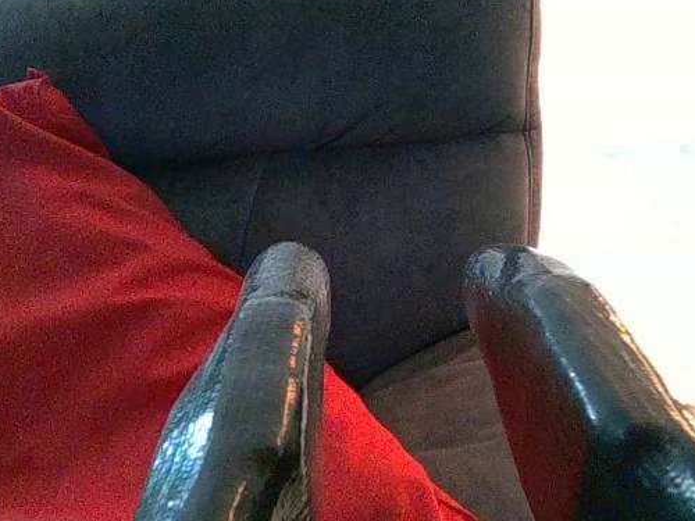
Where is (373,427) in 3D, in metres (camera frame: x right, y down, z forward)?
(0.018, 0.119, 0.395)

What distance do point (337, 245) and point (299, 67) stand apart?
0.168 m

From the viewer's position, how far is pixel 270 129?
545mm

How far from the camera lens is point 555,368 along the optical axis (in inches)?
2.51

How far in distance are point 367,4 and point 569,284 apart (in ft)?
1.585

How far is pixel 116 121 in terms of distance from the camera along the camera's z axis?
0.556 meters

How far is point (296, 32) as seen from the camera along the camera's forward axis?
1.668 feet

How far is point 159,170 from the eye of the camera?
1.908 ft

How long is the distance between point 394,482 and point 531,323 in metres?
0.313

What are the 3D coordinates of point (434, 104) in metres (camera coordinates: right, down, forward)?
(0.080, -0.144, 0.521)

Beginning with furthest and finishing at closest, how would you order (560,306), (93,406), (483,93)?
(483,93) → (93,406) → (560,306)

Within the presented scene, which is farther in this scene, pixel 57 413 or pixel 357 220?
pixel 357 220

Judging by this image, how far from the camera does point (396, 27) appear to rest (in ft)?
1.644

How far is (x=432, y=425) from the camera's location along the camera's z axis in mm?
451

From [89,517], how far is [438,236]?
0.366m

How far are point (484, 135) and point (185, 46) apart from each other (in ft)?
0.965

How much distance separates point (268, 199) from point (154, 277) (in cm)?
14.3

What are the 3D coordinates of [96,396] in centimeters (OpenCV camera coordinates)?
(-20.4, 11.1, 45.1)

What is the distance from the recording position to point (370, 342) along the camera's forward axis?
1.787 feet

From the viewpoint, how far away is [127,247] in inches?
19.07

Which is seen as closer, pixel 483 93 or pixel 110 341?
pixel 110 341

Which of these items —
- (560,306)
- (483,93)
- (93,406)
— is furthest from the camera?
(483,93)
